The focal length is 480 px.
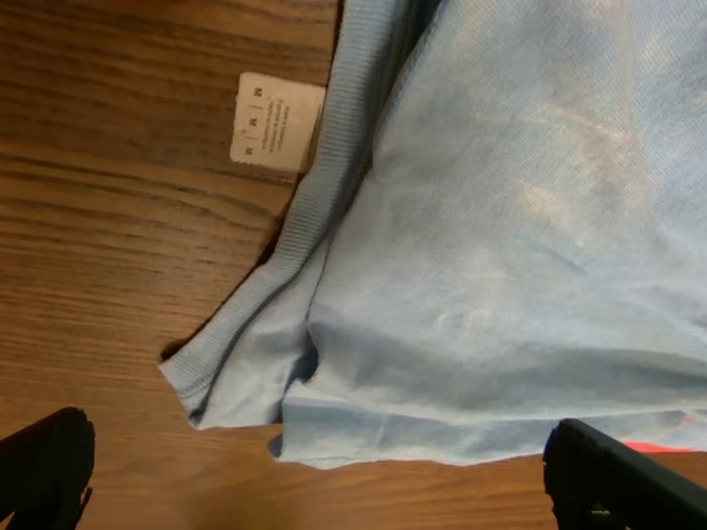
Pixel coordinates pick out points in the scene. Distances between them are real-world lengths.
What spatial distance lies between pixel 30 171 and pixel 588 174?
0.177 meters

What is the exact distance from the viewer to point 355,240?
16.7 cm

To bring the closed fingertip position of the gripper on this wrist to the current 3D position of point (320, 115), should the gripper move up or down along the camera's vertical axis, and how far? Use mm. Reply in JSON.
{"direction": "up", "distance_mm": 78}

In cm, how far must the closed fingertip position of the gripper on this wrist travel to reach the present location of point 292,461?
16.1

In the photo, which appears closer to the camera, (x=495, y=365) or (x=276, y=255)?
(x=276, y=255)

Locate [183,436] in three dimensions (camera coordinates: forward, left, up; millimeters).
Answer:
(221, 81, -81)

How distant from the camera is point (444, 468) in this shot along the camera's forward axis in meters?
0.266

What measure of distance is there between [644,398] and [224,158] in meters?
0.228

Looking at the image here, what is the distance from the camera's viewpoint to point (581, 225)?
176 mm

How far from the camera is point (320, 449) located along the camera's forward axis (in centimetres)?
23.7

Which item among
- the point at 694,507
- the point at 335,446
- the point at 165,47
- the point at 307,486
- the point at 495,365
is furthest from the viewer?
the point at 307,486

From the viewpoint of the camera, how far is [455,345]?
20.5 centimetres

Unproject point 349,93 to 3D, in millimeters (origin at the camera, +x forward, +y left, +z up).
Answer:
(137, 1, 49)

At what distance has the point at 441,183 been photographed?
0.518 feet

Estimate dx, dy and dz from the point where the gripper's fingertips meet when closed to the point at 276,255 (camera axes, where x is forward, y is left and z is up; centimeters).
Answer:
(7.1, 2.0, 3.7)

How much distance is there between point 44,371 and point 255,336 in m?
0.088

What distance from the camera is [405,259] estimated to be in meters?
0.175

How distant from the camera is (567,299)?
0.646 ft

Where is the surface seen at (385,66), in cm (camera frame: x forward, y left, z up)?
(13.4, -0.9, 5.5)

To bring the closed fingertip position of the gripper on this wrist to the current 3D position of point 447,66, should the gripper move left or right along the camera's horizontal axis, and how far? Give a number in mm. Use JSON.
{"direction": "right", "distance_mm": 33}

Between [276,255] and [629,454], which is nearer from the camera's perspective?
[629,454]

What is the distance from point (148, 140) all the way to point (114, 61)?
0.075 ft

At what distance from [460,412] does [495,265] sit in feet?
0.287

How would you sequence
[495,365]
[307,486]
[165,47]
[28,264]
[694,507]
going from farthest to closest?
[307,486], [495,365], [28,264], [165,47], [694,507]

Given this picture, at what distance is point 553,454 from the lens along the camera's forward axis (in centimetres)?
9.6

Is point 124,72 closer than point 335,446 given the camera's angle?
Yes

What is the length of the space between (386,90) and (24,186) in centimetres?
11.3
